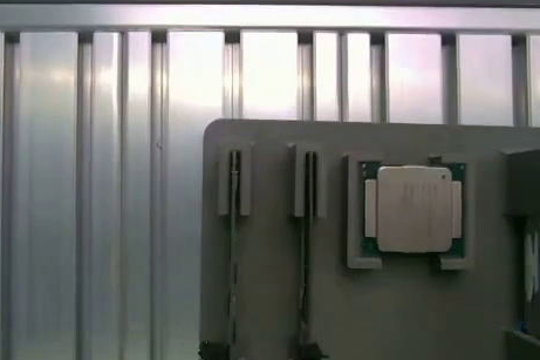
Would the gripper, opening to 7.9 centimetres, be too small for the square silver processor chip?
No.

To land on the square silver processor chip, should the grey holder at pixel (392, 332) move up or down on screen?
Up.

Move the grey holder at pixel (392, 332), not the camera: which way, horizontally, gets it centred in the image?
Left.

